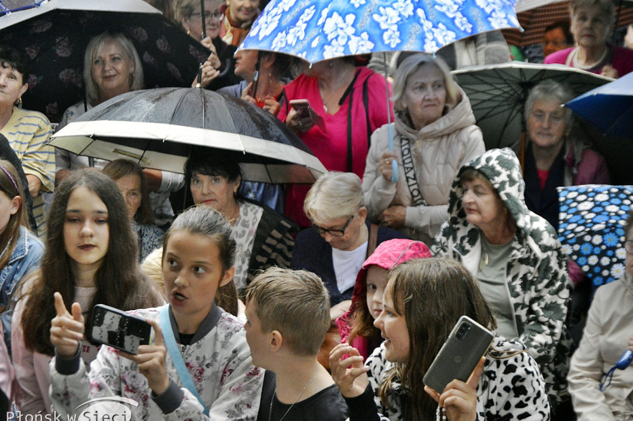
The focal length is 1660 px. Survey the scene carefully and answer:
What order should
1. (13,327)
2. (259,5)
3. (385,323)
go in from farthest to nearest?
1. (259,5)
2. (13,327)
3. (385,323)

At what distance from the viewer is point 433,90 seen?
33.0ft

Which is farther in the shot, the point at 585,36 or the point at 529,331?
the point at 585,36

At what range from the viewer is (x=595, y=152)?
9984mm

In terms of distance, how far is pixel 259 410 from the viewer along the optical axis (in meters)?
6.28

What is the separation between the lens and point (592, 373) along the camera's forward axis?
825 centimetres

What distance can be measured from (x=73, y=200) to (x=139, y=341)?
5.82 ft

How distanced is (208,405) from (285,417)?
12.6 inches

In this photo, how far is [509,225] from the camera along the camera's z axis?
8.67m

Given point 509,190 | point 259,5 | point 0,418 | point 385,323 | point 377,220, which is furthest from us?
point 259,5

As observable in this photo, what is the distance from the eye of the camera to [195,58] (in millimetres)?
10679

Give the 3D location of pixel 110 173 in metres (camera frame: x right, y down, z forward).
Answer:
(-1.23, -0.22, 9.91)

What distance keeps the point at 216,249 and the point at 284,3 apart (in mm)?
2748

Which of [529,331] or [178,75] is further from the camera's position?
[178,75]

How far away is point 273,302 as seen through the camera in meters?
6.21

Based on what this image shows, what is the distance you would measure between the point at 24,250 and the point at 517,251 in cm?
250

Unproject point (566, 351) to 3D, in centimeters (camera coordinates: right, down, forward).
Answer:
(129, 73, 858)

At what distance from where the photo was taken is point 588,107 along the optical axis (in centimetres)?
942

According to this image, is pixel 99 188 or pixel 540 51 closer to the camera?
pixel 99 188

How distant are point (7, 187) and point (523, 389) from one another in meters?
3.85

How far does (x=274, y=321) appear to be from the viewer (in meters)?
6.18

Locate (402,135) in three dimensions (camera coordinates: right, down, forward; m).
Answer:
(0.53, -0.46, 10.23)

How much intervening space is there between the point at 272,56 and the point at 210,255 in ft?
18.0
